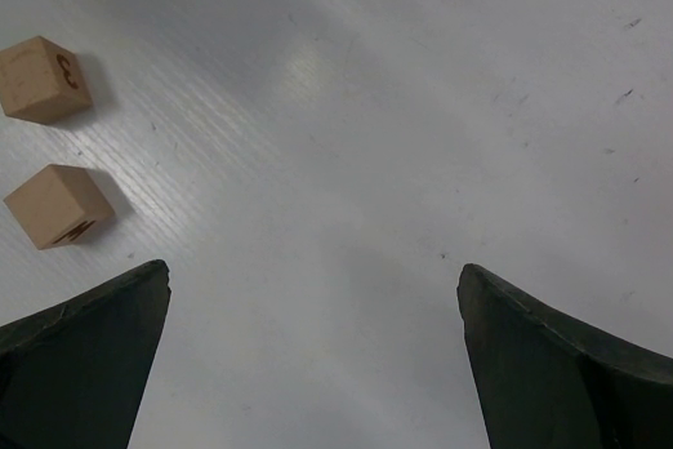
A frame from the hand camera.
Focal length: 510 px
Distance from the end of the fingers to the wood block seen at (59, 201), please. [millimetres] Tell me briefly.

About 150 millimetres.

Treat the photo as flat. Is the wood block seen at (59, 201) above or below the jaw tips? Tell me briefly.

In the photo, the wood block seen at (59, 201) is above the jaw tips.

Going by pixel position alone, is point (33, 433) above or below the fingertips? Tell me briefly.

In the photo, point (33, 433) is below the fingertips.

